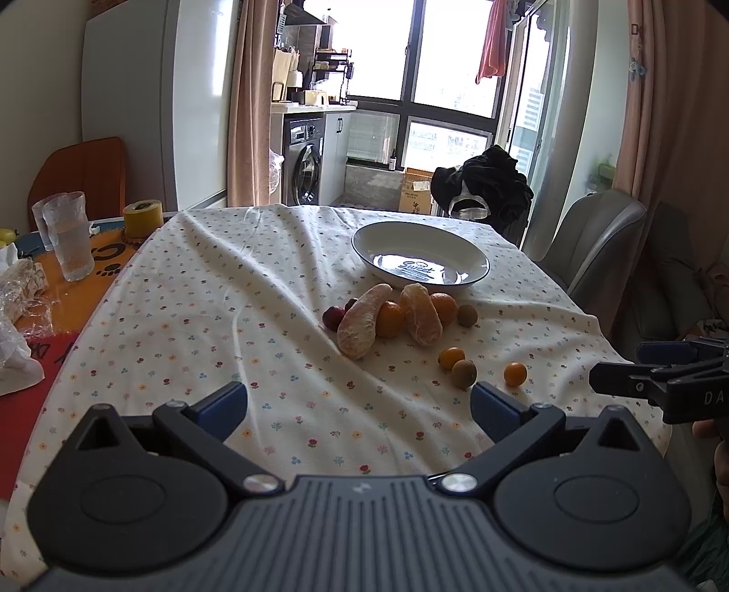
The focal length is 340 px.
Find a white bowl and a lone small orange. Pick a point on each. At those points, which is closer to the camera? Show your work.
White bowl: pixel (421, 257), depth ≈ 53.3 cm
Lone small orange: pixel (515, 373), depth ≈ 31.6 cm
Comparison: 31.6 < 53.3
Closer: lone small orange
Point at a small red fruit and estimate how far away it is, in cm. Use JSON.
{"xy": [333, 318], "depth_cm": 36.0}
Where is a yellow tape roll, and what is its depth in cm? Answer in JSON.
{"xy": [142, 218], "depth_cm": 50.4}
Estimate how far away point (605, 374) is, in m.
0.16
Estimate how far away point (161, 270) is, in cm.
42.3
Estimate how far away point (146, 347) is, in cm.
30.2
